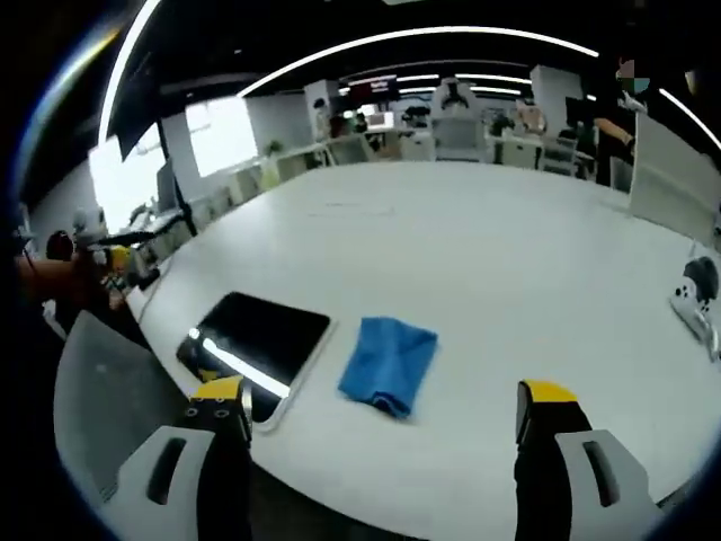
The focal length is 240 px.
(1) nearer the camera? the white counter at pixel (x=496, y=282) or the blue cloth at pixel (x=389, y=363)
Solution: the blue cloth
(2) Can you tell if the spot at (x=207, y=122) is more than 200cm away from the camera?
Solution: yes
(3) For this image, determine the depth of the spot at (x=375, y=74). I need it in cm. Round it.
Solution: approximately 402cm
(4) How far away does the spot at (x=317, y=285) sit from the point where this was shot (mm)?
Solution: approximately 361mm
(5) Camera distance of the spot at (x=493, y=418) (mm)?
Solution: approximately 164mm
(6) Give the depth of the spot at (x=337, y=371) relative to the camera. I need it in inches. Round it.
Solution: approximately 9in
